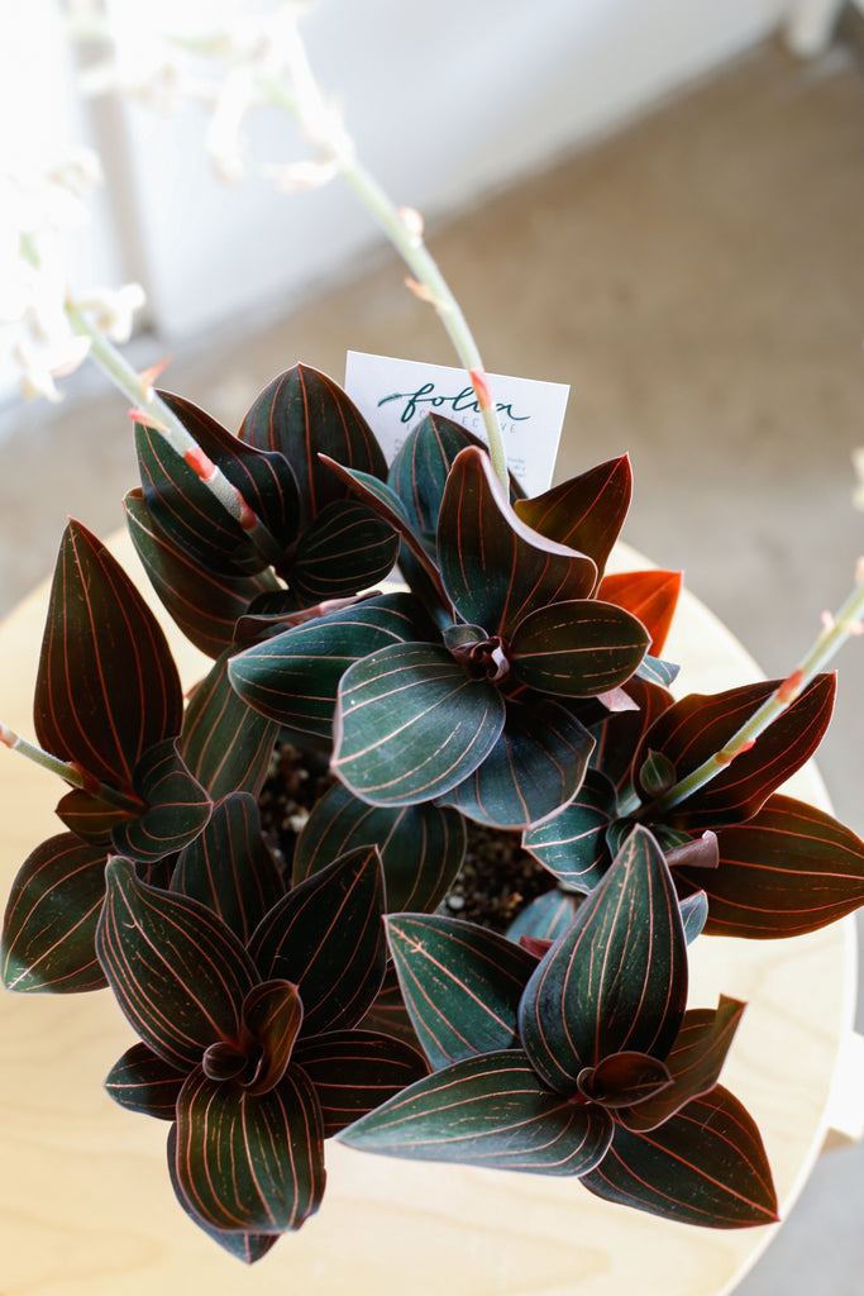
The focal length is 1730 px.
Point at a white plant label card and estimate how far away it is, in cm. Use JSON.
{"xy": [456, 400], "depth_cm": 45.0}
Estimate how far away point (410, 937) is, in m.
0.399
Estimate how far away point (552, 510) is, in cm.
41.9
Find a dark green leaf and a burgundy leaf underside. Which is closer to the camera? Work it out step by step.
Dark green leaf: at (487, 1120), depth ≈ 39.2 cm
Burgundy leaf underside: at (101, 667), depth ≈ 44.3 cm
Compare the depths: 39.2 < 44.3
Closer to the camera: dark green leaf
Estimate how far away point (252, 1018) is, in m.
0.426
